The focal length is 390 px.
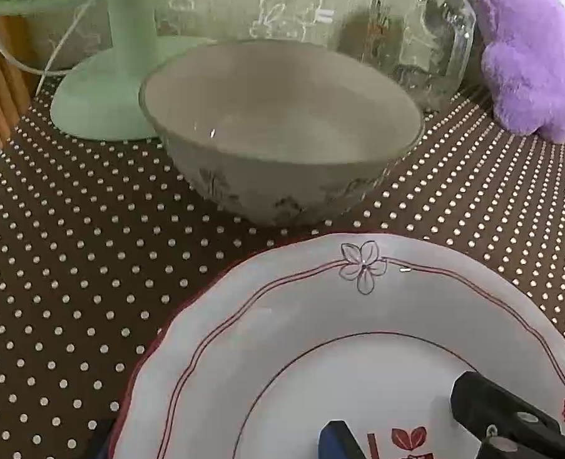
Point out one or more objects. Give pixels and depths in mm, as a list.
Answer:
- green fan [105, 76]: 267 mm
- big bowl [280, 139]: 205 mm
- plate [280, 364]: 127 mm

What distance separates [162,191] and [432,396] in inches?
6.73

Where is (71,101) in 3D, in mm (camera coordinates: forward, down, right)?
(256, -109, -155)

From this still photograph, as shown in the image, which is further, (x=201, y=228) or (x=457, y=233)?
(x=457, y=233)

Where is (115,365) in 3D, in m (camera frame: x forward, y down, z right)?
(0.139, 0.054, -0.068)

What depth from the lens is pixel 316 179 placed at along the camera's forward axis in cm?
13.4

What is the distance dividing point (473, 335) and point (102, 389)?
0.15m

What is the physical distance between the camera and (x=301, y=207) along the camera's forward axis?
5.93 inches

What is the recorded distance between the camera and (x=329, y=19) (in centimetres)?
36.6

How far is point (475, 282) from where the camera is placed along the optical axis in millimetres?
140

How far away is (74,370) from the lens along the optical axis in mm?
134

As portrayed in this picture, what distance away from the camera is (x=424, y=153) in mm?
273

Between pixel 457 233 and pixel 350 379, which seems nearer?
pixel 350 379

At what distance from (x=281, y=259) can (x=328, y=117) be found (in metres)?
0.10

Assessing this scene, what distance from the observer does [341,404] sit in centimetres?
12.5

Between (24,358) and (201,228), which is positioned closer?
(24,358)

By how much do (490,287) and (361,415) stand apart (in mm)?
73

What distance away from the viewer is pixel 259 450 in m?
0.11
